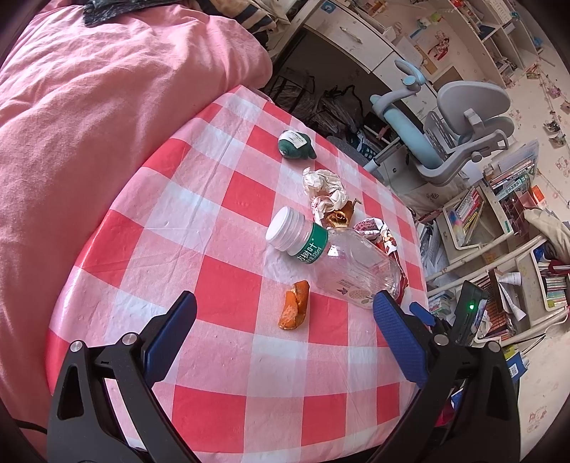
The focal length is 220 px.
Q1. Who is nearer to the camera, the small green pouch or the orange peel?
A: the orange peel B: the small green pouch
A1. A

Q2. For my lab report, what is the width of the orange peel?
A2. 21 millimetres

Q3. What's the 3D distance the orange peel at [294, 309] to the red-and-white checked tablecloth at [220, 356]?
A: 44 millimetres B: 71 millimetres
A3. B

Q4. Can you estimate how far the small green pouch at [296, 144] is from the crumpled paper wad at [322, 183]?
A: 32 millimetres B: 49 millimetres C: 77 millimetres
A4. C

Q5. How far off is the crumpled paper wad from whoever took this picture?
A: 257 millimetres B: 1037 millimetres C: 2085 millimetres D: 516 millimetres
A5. A

